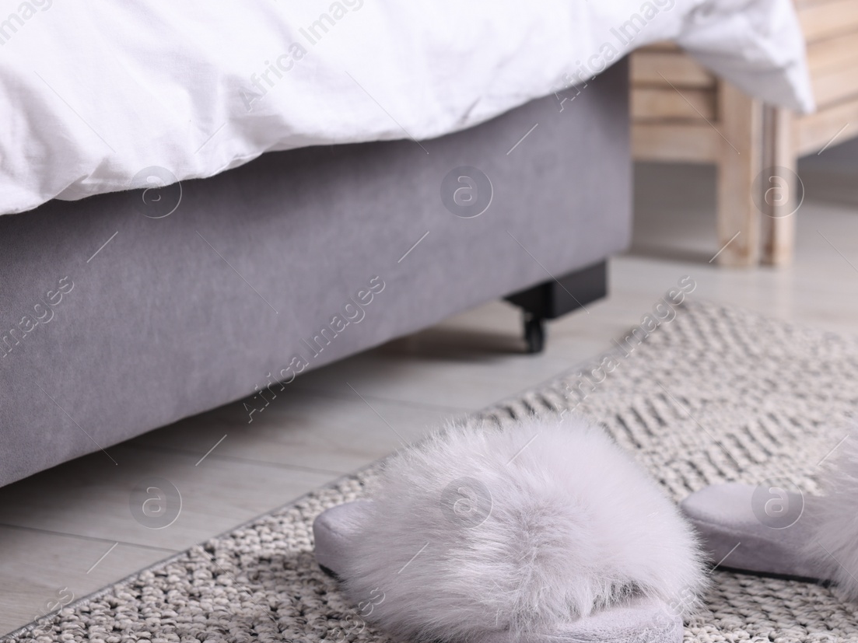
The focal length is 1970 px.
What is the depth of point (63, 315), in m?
1.105
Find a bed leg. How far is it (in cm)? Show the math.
Pixel: (558, 300)
Edges: (523, 324), (605, 269)
Size in the image = sqrt((605 - 523)^2 + (324 - 269)^2) = 99 px
True size: about 8.2 cm
Distance from the camera = focal length * true size / size in the image = 1970 * 8.2 / 99 = 163.2 cm
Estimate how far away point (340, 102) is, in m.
1.188
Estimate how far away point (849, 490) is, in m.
1.097
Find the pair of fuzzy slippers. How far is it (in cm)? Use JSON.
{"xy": [645, 559], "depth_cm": 103.5}
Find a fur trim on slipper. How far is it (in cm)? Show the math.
Pixel: (514, 534)
Edges: (352, 546), (686, 522)
Size in the image = sqrt((686 - 352)^2 + (546 - 522)^2) = 335 px
True size: about 17.6 cm
Distance from the camera = focal length * true size / size in the image = 1970 * 17.6 / 335 = 103.5 cm
